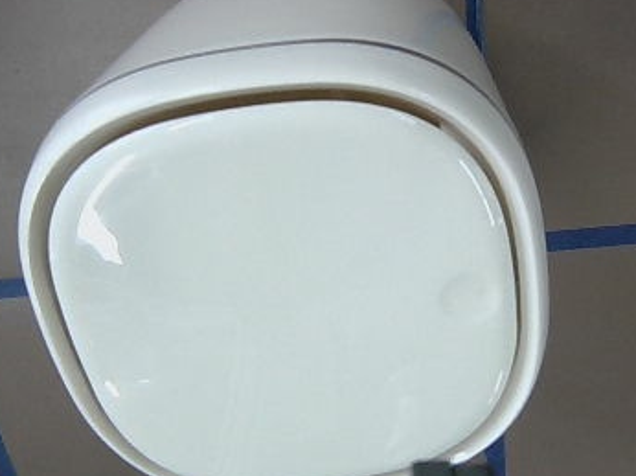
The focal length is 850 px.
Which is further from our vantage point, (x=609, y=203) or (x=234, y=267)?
(x=609, y=203)

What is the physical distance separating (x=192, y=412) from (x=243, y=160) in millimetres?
77

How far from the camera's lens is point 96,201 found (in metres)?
0.201

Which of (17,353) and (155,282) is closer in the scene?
(155,282)

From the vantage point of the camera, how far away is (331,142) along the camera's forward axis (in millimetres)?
190

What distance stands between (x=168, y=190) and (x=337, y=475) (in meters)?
0.100

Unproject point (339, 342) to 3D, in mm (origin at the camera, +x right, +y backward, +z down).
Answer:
(6, -219, 27)

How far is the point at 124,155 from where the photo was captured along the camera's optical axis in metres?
0.195

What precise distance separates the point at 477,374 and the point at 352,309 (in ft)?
0.131

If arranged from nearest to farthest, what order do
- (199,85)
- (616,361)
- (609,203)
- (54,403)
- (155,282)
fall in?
1. (199,85)
2. (155,282)
3. (609,203)
4. (616,361)
5. (54,403)

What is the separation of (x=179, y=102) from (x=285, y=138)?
0.083 ft

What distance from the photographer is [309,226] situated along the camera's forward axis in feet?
0.662

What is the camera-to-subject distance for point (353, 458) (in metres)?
0.242

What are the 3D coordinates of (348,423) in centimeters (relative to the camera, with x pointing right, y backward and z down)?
(0.8, -23.4, 5.1)

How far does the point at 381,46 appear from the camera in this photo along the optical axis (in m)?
0.196

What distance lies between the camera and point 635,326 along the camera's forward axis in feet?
1.234

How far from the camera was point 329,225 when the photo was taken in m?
0.201

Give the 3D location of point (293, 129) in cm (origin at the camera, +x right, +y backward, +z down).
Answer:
(-0.5, -18.9, -2.4)

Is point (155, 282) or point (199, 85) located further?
point (155, 282)

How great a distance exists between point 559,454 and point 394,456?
0.680ft

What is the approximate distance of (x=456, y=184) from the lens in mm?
195

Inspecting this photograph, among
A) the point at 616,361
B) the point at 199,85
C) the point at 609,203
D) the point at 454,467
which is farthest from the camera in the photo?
the point at 616,361

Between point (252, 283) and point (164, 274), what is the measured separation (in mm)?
21
